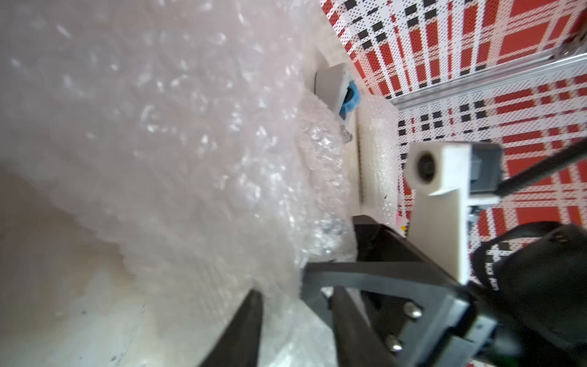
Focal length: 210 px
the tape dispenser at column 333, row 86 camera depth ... 30.9 cm
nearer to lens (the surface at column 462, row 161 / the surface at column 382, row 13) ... The surface at column 462, row 161
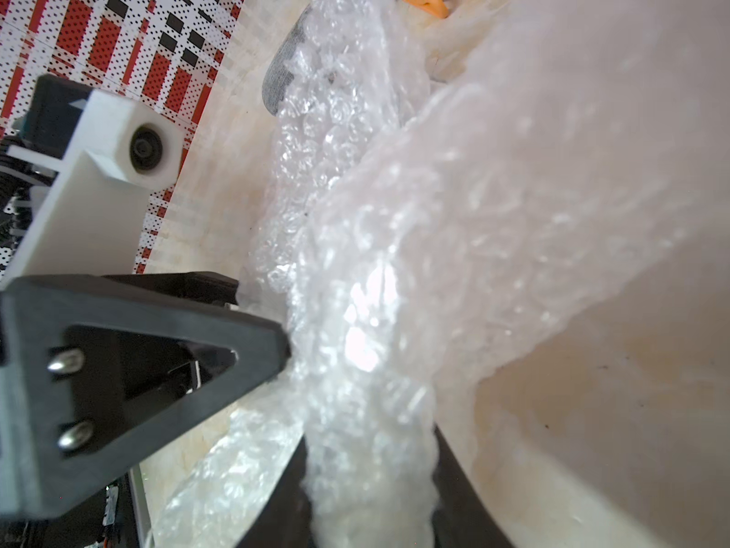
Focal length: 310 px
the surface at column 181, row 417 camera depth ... 10.2 cm
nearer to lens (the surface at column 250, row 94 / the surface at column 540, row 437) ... The surface at column 540, row 437
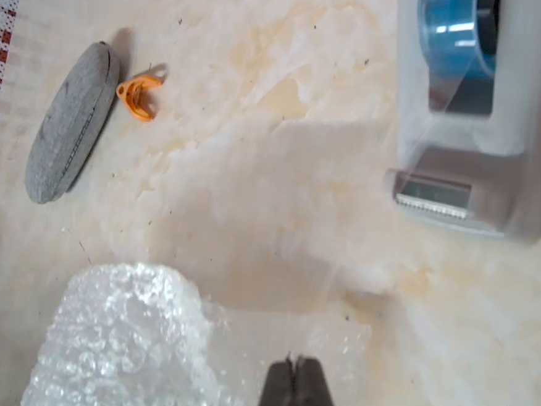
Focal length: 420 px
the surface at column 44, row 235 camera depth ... 45.8 cm
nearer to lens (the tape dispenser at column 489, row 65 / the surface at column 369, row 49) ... The tape dispenser at column 489, row 65
